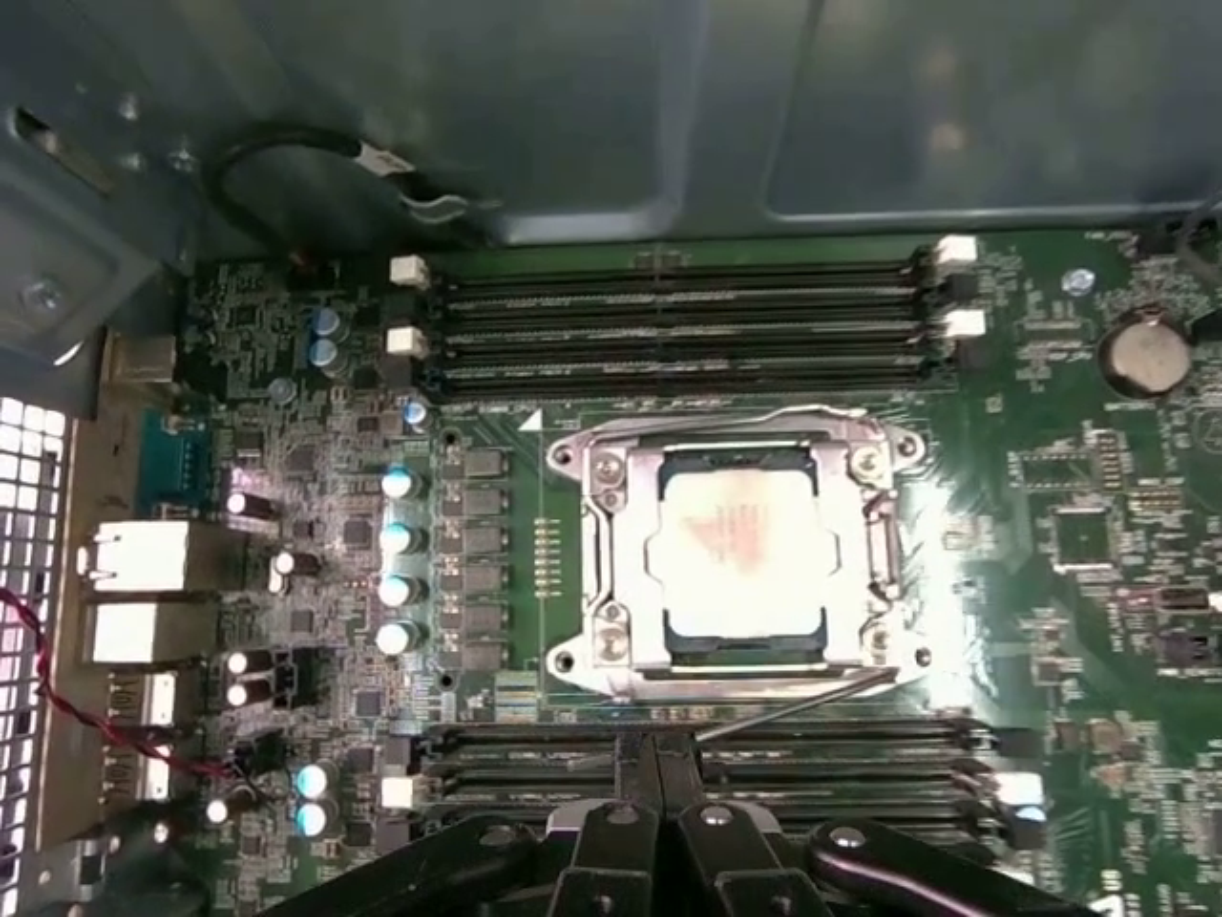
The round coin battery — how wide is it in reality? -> approx. 2.2 cm
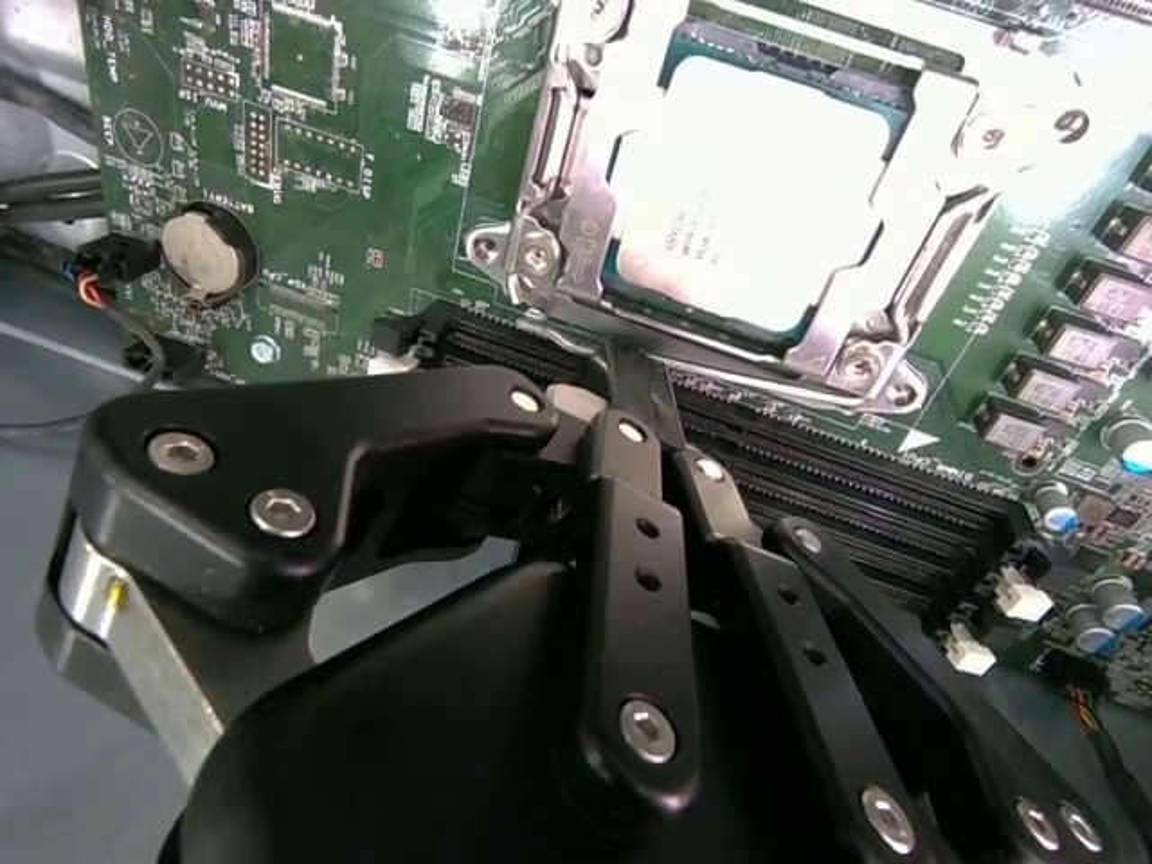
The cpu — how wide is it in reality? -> approx. 4.6 cm
